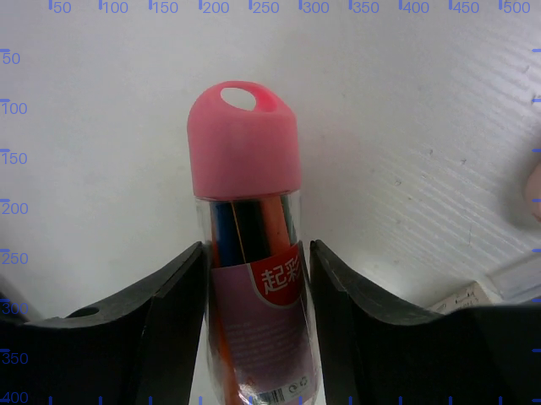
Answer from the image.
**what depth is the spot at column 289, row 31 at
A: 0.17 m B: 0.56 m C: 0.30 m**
A

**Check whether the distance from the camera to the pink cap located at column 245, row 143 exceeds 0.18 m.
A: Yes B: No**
B

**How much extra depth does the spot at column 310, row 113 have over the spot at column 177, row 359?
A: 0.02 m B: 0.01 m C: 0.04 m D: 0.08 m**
D

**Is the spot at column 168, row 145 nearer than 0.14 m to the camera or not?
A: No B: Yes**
A

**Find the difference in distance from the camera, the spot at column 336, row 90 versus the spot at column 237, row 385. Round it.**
0.05 m

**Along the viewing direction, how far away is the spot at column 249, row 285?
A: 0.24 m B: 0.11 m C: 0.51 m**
B

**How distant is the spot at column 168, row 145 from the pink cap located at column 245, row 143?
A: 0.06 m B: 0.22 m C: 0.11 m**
C

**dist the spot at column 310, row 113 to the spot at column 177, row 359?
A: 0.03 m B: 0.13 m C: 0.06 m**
B

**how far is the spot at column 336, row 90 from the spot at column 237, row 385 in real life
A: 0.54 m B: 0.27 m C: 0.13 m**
C

